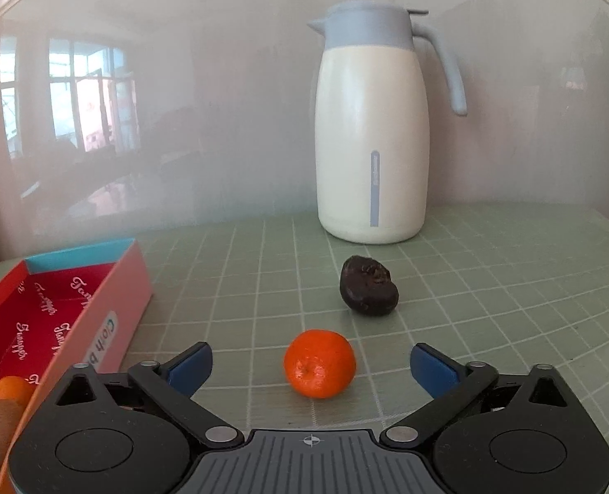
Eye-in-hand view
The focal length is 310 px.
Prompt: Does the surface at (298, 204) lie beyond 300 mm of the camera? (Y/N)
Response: Y

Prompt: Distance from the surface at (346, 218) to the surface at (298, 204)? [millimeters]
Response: 132 mm

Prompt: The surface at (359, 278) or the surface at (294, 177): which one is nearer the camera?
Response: The surface at (359, 278)

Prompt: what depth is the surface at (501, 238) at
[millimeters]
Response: 326 mm

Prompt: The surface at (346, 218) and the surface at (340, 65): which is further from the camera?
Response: The surface at (346, 218)

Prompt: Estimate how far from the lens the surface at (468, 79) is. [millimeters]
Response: 367 mm

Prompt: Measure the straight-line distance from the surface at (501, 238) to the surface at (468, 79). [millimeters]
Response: 246 mm

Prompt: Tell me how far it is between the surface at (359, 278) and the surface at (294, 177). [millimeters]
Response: 240 mm

